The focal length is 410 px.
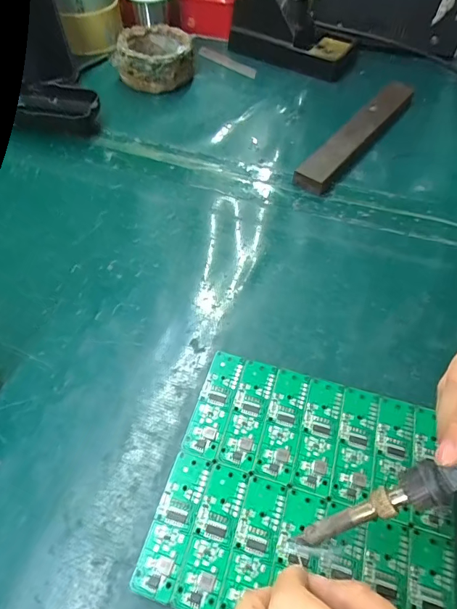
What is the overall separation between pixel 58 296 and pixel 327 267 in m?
0.21

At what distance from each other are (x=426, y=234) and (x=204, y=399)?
242mm

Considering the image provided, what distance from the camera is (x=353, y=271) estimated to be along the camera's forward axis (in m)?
0.33

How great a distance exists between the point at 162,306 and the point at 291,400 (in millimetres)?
119

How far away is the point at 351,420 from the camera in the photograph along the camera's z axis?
0.25 meters

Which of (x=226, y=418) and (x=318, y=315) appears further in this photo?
(x=318, y=315)

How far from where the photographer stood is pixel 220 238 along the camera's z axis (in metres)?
0.35

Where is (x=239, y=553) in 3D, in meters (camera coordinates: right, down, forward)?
(0.005, 0.126, 0.207)

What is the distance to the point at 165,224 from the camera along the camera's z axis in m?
0.36

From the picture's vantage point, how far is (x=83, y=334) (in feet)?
0.96

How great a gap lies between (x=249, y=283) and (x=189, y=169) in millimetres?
147

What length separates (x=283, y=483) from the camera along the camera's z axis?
0.745 ft

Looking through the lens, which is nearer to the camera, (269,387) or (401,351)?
(269,387)

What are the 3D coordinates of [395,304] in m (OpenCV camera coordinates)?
(0.126, 0.000, 0.310)

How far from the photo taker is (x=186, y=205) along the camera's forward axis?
0.37 metres

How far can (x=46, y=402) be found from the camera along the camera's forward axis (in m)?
0.26

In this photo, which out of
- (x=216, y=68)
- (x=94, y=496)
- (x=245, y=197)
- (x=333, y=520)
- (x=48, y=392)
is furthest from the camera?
(x=216, y=68)

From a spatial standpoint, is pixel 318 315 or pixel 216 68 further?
pixel 216 68

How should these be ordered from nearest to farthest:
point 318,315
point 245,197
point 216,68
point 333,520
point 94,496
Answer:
point 333,520 → point 94,496 → point 318,315 → point 245,197 → point 216,68

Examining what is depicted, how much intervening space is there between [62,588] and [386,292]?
279 mm

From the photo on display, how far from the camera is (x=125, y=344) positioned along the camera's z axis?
11.31 inches

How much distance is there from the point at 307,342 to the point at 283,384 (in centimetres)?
4.5

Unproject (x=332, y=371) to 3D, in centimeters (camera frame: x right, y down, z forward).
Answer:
(7.1, 4.6, 28.0)
